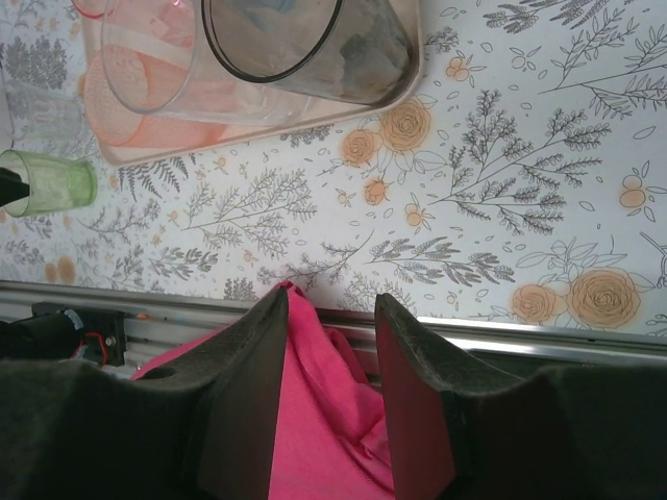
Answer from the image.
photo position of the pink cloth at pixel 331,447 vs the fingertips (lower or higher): lower
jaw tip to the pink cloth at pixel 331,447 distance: 0.209m
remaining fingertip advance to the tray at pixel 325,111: 0.221m
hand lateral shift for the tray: 0.008m to the left
